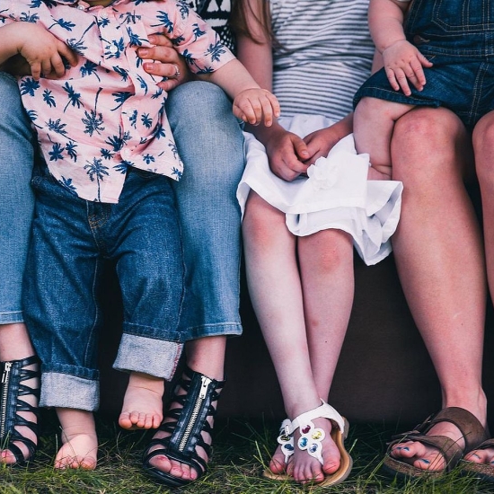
The black gladiator sandal at (186, 427) has a depth from the camera of 1.5 metres.
